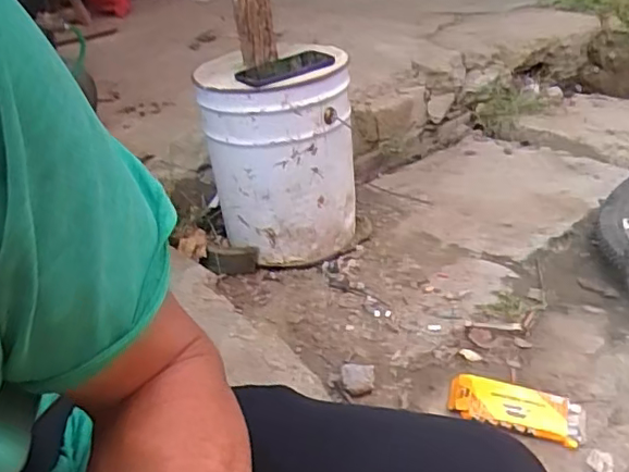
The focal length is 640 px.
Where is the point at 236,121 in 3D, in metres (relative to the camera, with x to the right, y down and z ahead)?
(-0.138, -0.204, 1.132)

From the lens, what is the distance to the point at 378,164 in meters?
1.75

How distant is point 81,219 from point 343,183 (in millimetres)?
971

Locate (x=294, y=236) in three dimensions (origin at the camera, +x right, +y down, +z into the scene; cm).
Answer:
(-3.9, 0.1, 122.4)

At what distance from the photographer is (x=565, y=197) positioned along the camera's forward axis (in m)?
1.53

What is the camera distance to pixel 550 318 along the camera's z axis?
1128mm

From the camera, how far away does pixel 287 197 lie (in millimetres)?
1191

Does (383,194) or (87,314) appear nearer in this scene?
(87,314)

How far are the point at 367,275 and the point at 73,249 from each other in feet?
3.28

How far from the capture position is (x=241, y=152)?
1.16 m

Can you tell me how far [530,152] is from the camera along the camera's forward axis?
5.763 feet

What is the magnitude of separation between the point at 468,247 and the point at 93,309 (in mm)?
1133

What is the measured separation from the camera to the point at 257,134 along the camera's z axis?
3.691ft

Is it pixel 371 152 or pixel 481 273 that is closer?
pixel 481 273

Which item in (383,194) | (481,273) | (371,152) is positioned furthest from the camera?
(371,152)

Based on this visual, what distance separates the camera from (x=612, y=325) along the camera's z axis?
1.10 metres

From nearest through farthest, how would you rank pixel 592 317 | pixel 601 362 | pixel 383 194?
pixel 601 362 < pixel 592 317 < pixel 383 194

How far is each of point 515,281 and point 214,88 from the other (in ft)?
2.19

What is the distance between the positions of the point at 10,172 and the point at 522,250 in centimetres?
124.5

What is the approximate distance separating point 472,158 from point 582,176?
11.17 inches

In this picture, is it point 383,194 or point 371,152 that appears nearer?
point 383,194

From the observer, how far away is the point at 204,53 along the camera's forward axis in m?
2.11

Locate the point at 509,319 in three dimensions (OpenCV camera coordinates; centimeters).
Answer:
(33.5, 14.3, 109.3)
